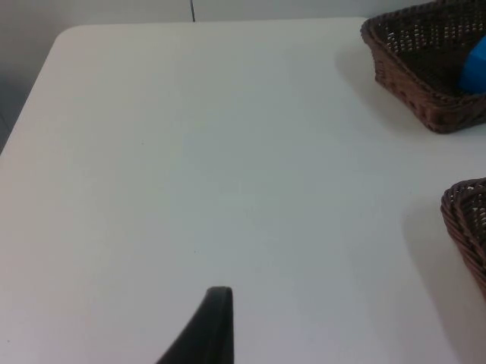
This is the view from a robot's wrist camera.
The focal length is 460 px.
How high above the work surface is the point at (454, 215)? About 6.2 centimetres
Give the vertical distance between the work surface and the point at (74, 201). About 0.0 centimetres
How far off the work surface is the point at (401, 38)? About 4.3 centimetres
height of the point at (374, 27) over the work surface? About 6.7 centimetres
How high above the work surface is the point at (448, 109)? About 6.1 centimetres
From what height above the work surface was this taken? About 39.4 centimetres
